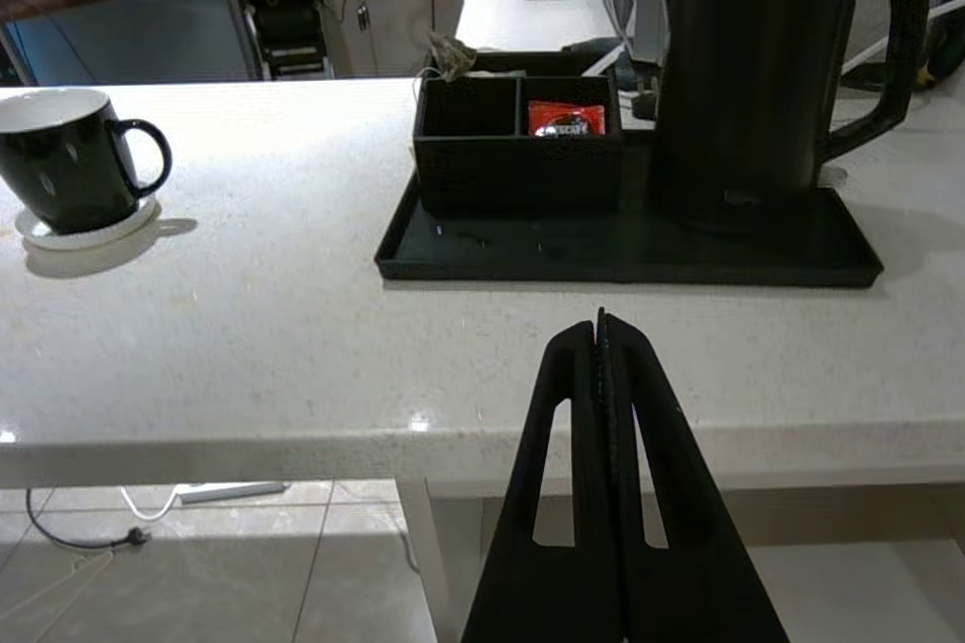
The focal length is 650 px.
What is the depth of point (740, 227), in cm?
49.8
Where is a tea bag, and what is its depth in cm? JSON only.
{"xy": [448, 51], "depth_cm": 53.2}
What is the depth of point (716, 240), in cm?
49.4
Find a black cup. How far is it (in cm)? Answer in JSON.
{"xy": [62, 155], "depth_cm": 45.6}
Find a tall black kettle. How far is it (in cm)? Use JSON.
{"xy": [753, 100], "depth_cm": 43.9}
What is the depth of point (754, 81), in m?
0.431
